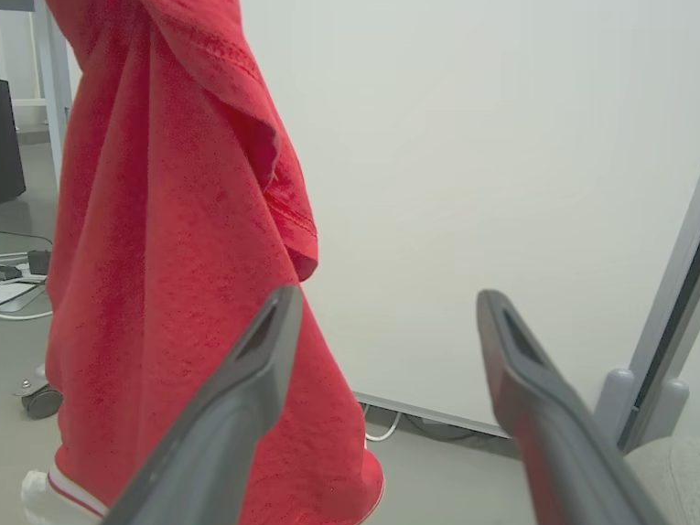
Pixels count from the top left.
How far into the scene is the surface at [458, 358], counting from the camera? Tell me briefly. Estimated at 726 mm.
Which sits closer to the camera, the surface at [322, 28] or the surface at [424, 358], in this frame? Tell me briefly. The surface at [322, 28], I think.
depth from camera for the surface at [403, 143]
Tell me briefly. 641 mm from the camera.
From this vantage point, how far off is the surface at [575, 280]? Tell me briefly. Depth: 625 mm.
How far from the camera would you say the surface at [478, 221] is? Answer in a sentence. It's about 643 mm away.
